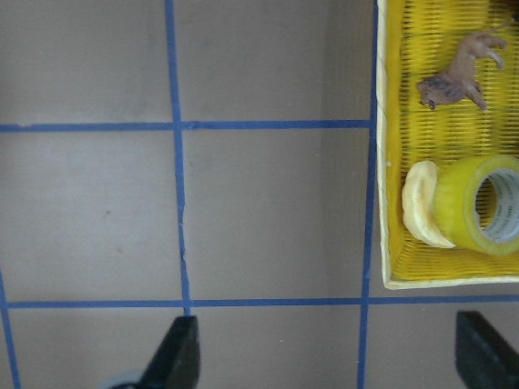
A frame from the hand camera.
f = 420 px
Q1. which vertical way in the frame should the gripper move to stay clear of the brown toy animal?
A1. down

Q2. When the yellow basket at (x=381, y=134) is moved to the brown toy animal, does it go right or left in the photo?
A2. right

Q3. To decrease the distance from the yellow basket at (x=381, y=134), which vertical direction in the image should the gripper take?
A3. up

